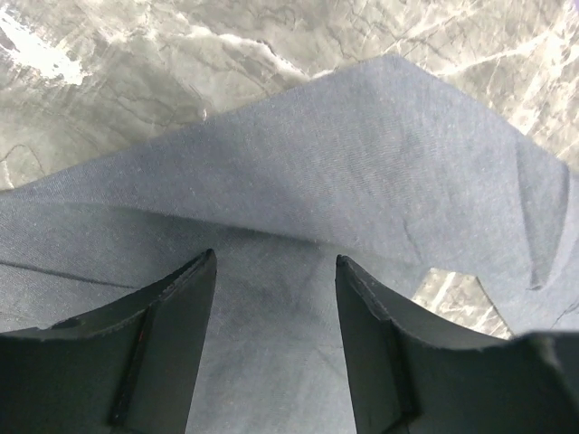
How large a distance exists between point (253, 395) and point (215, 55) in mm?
167

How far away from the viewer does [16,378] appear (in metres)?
0.047

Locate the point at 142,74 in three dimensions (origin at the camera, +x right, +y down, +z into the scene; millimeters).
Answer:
(-51, -51, 123)

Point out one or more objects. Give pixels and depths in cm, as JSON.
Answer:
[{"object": "cloth", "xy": [362, 163], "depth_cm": 17.4}]

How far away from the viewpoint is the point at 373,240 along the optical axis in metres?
0.193

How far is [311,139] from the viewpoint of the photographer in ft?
0.520

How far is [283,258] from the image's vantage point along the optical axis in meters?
0.171

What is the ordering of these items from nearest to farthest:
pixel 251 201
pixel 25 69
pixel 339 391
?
pixel 25 69 < pixel 251 201 < pixel 339 391

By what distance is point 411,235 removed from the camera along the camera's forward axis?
0.204 meters

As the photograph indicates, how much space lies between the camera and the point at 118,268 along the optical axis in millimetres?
136

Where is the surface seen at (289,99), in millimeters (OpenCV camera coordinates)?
(1, -50, 149)

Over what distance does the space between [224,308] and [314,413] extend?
10.5 cm

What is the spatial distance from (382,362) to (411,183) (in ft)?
0.444

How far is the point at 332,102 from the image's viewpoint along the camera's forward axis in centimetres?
15.8

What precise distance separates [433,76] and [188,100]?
12.4 centimetres

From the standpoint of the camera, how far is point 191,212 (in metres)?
0.144

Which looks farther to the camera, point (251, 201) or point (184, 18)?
point (251, 201)

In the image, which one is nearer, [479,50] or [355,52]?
[355,52]
